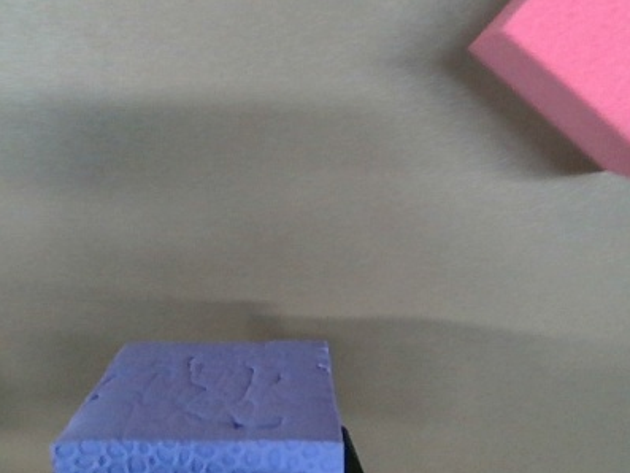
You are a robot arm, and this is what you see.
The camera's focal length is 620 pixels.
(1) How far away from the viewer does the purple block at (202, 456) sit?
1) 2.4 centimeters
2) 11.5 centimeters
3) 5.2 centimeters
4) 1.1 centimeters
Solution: 2) 11.5 centimeters
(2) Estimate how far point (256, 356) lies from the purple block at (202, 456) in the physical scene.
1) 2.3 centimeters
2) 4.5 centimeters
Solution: 2) 4.5 centimeters
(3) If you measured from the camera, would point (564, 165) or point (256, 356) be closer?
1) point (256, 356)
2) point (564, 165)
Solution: 1) point (256, 356)
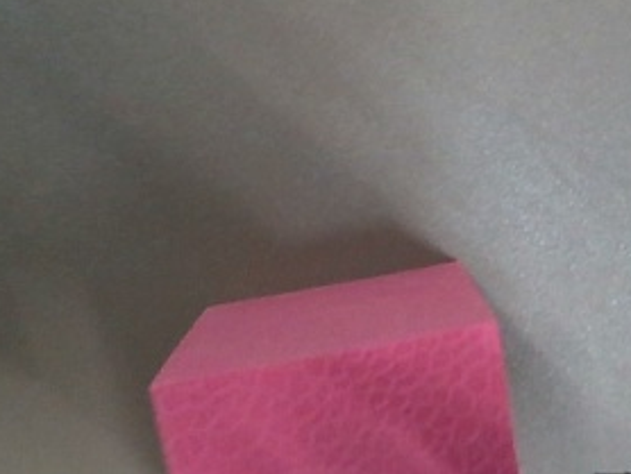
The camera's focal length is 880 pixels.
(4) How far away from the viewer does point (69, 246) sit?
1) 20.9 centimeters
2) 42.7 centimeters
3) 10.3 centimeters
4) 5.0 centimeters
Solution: 1) 20.9 centimeters
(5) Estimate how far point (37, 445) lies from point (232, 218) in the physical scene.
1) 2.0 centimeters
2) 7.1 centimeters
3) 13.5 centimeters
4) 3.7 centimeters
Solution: 2) 7.1 centimeters
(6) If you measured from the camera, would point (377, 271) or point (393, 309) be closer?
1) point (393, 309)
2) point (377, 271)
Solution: 1) point (393, 309)
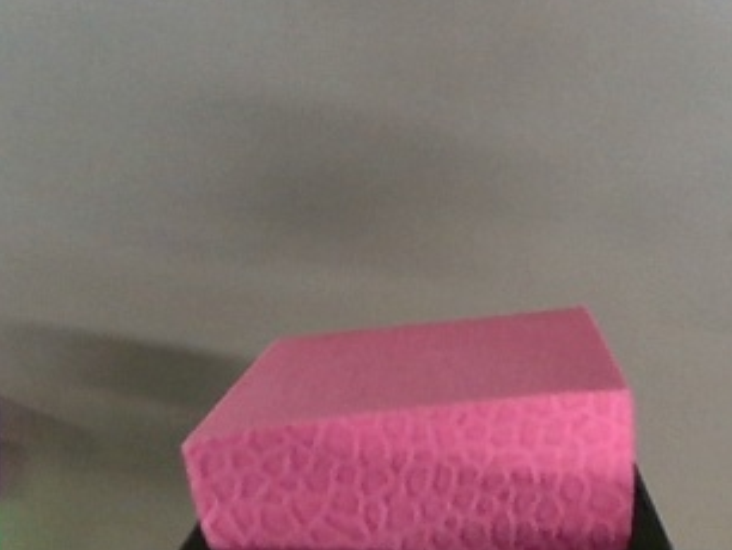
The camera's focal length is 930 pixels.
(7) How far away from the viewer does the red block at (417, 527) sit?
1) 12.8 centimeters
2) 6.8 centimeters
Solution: 1) 12.8 centimeters
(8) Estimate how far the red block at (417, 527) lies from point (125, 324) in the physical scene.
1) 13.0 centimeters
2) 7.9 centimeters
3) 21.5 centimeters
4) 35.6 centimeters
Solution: 4) 35.6 centimeters
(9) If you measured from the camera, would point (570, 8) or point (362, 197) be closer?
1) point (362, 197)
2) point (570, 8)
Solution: 2) point (570, 8)
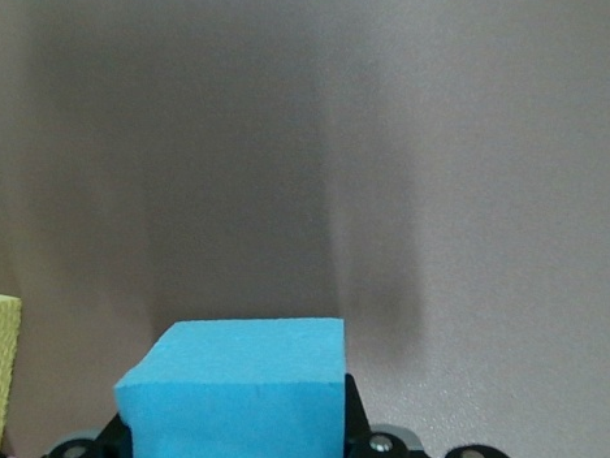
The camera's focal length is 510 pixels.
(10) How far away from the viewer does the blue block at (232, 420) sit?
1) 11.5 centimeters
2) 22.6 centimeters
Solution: 1) 11.5 centimeters
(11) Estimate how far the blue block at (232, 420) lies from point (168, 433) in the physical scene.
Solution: 1.6 centimeters
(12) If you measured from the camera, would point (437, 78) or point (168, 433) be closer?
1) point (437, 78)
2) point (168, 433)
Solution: 2) point (168, 433)
